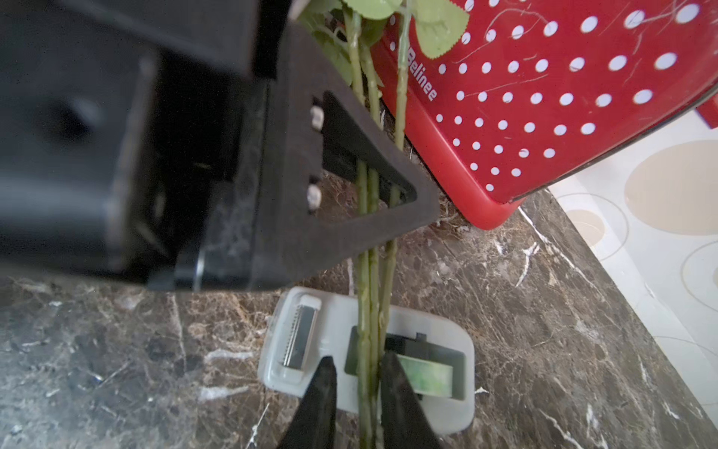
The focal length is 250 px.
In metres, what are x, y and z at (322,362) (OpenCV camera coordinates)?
(-0.012, 0.045, 0.087)

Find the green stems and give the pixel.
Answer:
[364,272]

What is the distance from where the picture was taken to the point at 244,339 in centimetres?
14.6

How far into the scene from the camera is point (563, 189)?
0.364 meters

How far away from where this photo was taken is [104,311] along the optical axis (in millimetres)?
126

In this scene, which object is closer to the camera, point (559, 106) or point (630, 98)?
point (630, 98)

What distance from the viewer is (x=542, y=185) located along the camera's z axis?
0.188m

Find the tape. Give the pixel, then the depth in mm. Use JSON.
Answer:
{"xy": [447, 334], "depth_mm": 145}

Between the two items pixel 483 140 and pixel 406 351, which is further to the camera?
pixel 483 140

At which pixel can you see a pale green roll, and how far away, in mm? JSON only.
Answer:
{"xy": [427, 375], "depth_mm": 121}

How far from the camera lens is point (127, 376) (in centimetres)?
12.2

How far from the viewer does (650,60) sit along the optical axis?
0.124 m

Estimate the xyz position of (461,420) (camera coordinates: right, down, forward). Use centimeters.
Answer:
(5.5, 9.8, 13.3)

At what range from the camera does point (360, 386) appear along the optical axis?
0.088 m

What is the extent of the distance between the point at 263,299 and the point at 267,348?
0.027 meters

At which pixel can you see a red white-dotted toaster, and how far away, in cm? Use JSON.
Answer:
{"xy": [544, 97], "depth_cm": 15.7}

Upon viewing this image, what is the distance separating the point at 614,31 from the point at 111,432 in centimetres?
30.2

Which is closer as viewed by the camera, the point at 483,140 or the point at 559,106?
the point at 559,106

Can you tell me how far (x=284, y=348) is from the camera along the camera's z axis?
12.4 centimetres

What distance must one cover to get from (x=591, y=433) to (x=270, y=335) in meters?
0.301

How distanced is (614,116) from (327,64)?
16.9 centimetres
